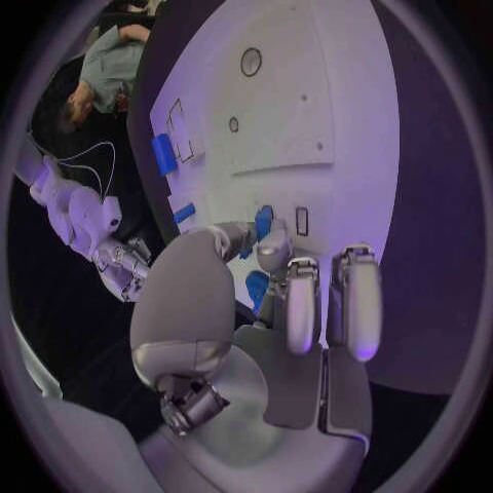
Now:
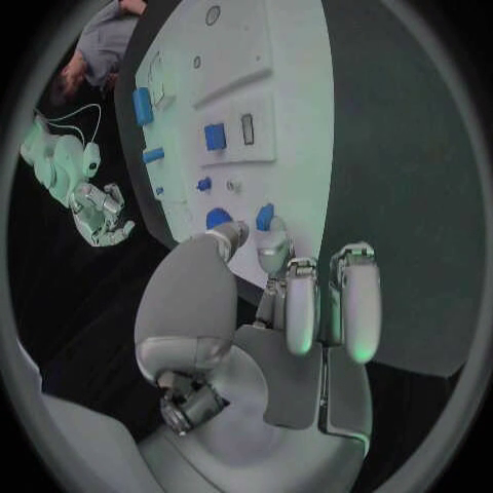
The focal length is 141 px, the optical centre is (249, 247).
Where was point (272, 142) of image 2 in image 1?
[327, 237]
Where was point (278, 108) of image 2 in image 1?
[337, 204]
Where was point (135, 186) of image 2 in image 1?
[158, 221]
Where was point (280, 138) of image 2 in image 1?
[336, 232]
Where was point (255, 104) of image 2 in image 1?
[311, 194]
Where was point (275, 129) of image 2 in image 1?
[331, 224]
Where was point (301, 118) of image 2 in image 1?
[359, 218]
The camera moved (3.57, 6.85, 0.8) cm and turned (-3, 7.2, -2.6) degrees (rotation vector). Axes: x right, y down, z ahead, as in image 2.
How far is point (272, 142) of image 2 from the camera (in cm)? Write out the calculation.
Match in image 1: (327, 237)
Lens distortion: too large to triangulate
Depth: about 11.8 cm
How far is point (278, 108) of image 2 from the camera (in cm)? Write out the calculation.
Match in image 1: (337, 204)
Lens distortion: too large to triangulate
Depth: about 10.1 cm
